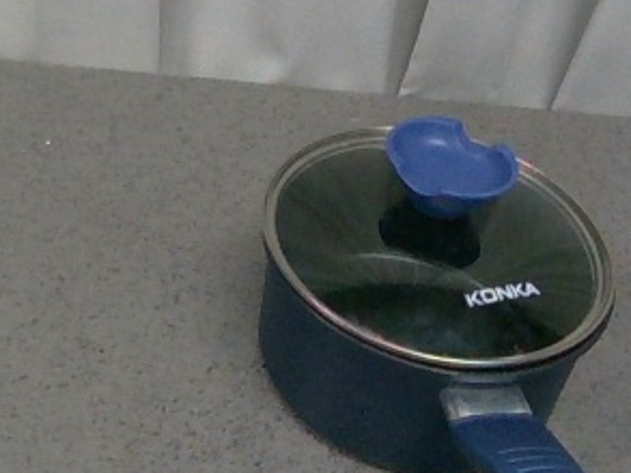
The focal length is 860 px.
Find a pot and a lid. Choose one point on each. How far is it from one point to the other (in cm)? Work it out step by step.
Pot: at (451, 349), depth ~ 36.0 cm
Lid: at (502, 295), depth ~ 39.6 cm
Gap across the image ~ 3.8 cm
Depth gap = 39.6 - 36.0 = 3.6 cm
Straight-line distance = sqrt(gap across the image**2 + depth gap**2) = sqrt(3.8**2 + 3.6**2) = 5.2 cm
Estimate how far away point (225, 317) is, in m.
0.489
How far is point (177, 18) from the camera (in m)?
0.699
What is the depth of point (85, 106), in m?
0.668
